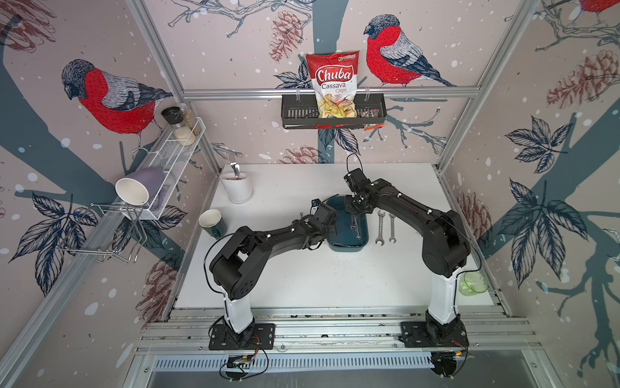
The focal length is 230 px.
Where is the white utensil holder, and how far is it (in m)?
(239, 191), 1.029 m
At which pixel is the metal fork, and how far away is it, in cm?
(235, 166), 107.7 cm
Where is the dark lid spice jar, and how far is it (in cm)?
(174, 115), 79.3 cm
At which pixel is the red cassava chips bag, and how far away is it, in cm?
(333, 76), 81.5 cm
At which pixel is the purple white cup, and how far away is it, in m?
(137, 189), 0.620 m
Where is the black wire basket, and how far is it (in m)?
(298, 111), 0.961 m
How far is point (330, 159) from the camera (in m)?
1.258
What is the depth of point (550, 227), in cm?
69.4
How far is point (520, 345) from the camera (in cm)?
73.1
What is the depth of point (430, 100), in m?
1.018
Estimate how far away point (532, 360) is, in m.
0.707
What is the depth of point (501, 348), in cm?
74.1
